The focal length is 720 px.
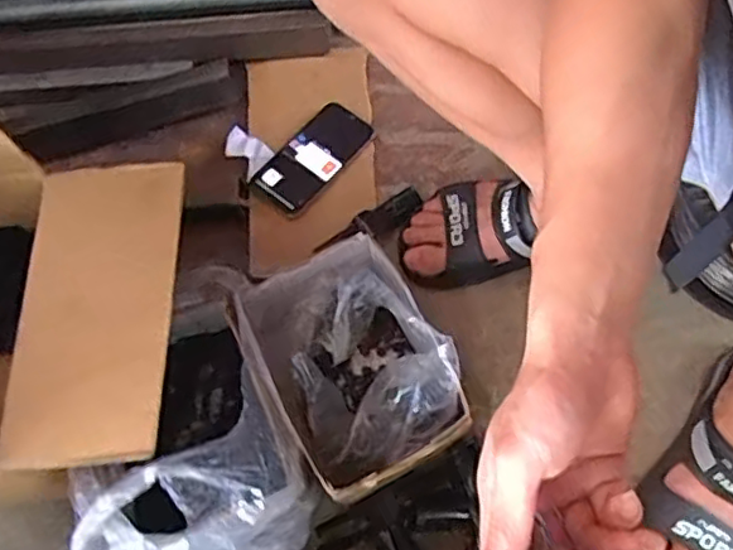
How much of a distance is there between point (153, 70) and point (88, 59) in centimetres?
8.8

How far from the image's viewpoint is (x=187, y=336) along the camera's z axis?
28.92 inches

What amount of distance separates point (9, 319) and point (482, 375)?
502mm

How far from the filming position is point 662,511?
2.021 ft

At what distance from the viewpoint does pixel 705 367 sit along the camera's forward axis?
2.307 ft

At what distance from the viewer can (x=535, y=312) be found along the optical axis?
0.38 meters

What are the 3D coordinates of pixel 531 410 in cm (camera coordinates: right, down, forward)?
(8.1, 6.7, 35.0)

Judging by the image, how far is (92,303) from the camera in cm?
62.7

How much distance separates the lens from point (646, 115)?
0.38m

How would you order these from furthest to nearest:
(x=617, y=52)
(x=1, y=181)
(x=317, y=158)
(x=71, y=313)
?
1. (x=317, y=158)
2. (x=1, y=181)
3. (x=71, y=313)
4. (x=617, y=52)

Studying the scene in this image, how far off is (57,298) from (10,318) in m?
0.20

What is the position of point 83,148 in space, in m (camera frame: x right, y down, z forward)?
(-0.322, -0.145, 0.847)

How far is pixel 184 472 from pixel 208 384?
17.0 centimetres

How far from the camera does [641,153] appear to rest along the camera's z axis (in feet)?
1.24

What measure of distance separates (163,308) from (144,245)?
0.06m

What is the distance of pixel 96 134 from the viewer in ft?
2.77

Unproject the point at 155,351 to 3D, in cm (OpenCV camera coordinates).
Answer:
(-17.2, 6.2, 60.1)

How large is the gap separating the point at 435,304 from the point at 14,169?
0.43 m

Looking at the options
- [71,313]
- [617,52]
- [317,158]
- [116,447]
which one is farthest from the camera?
[317,158]

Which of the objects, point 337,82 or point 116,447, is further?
point 337,82

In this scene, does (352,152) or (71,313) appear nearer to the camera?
(71,313)

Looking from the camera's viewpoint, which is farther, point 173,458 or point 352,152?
point 352,152

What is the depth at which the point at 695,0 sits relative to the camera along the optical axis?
0.38 m
